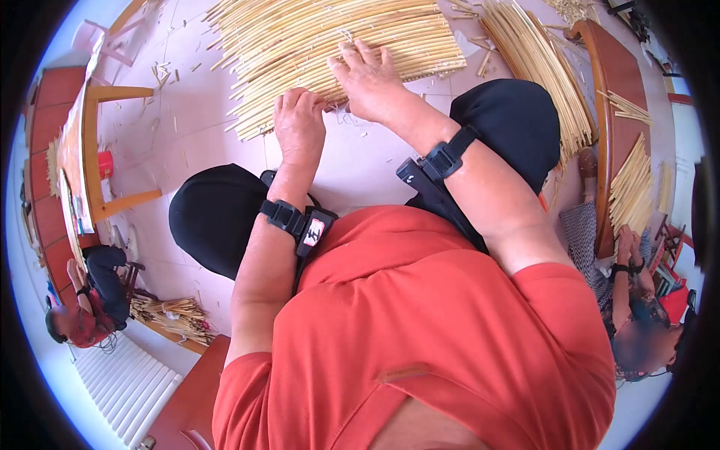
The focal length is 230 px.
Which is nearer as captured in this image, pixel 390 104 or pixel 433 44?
pixel 390 104

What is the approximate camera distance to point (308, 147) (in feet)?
1.02

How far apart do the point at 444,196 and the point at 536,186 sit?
154 millimetres

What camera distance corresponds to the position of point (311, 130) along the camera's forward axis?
0.31 metres

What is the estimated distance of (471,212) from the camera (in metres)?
0.27

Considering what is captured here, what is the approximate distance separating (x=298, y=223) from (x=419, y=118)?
8.45 inches

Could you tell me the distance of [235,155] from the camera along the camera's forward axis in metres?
0.71

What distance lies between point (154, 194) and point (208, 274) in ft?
1.61

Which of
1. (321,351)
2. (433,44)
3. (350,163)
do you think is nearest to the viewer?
(321,351)

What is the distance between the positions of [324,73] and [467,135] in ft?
0.83

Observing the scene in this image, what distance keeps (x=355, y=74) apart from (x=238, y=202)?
27.8 centimetres

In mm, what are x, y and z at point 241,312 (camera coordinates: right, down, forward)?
(-150, 124, 248)

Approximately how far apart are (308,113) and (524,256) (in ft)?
1.06

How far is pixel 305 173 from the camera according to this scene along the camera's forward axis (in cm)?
32.2

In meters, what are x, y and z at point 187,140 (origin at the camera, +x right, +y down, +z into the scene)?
(-0.684, -0.298, 0.693)

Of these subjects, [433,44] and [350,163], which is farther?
[350,163]

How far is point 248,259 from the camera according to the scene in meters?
0.29

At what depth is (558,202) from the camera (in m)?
0.64

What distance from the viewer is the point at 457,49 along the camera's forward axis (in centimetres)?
29.1

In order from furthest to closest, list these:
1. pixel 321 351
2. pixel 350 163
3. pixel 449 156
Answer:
pixel 350 163 > pixel 449 156 > pixel 321 351

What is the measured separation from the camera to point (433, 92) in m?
0.59

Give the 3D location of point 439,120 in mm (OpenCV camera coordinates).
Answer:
(93, -110, 239)
